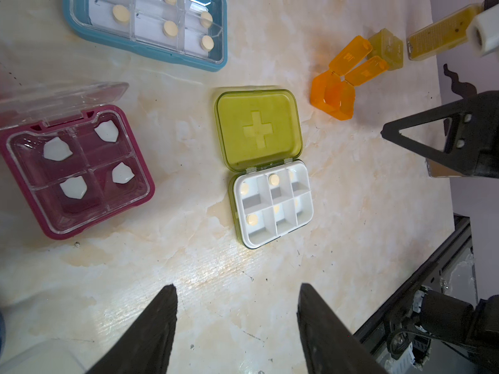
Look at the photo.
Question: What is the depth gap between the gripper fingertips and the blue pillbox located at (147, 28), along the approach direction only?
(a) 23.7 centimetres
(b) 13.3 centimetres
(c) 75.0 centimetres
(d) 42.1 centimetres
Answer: b

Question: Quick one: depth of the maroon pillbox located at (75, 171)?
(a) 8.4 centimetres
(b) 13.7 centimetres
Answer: b

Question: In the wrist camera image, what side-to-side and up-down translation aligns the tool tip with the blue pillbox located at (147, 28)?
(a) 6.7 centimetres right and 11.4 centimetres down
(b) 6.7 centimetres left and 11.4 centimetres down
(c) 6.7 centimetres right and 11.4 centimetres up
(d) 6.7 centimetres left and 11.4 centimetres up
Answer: d

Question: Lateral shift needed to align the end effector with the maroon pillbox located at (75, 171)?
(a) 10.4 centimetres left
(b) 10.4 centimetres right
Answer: a

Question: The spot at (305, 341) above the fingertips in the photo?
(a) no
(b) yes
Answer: a

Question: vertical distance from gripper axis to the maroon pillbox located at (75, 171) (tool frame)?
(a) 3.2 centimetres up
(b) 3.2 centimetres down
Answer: a

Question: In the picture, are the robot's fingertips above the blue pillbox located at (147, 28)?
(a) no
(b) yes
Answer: a

